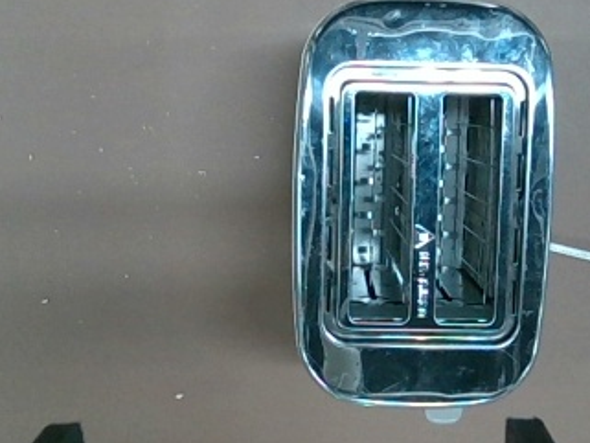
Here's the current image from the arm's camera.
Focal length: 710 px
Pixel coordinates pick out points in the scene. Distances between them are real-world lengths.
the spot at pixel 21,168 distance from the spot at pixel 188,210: 144mm
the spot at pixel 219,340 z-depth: 626mm
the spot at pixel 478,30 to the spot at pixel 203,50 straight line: 264mm
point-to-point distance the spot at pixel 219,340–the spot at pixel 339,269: 227mm
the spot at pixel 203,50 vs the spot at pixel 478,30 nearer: the spot at pixel 478,30
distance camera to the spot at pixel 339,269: 431mm
